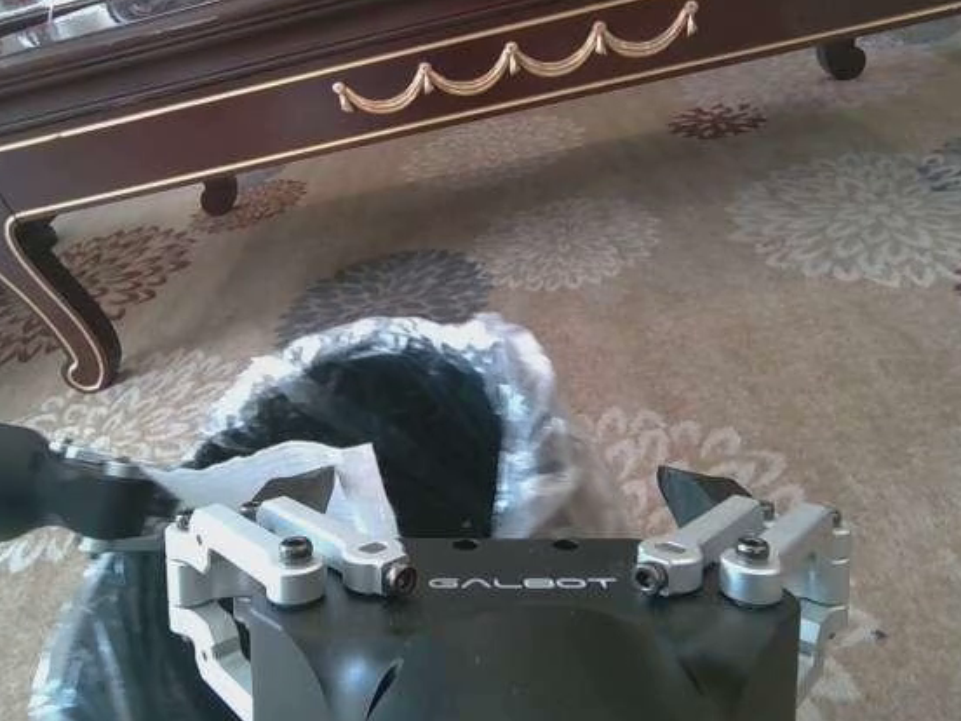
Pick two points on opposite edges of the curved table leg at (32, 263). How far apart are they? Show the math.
Actual span ≈ 8.8 cm
Edges: (4, 287), (50, 250)
Span in pixels = √((50 − 4)² + (287 − 250)²) = 59 px
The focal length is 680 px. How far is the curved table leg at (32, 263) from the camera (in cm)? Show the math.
Distance from the camera = focal length × actual span / span in pixels = 680 × 8.8 / 59 = 101.4 cm
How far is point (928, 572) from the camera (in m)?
0.583
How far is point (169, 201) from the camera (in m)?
1.897
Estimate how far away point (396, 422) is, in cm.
35.1
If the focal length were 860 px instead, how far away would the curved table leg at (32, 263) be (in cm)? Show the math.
Distance from the camera = focal length × actual span / span in pixels = 860 × 8.8 / 59 = 128.3 cm
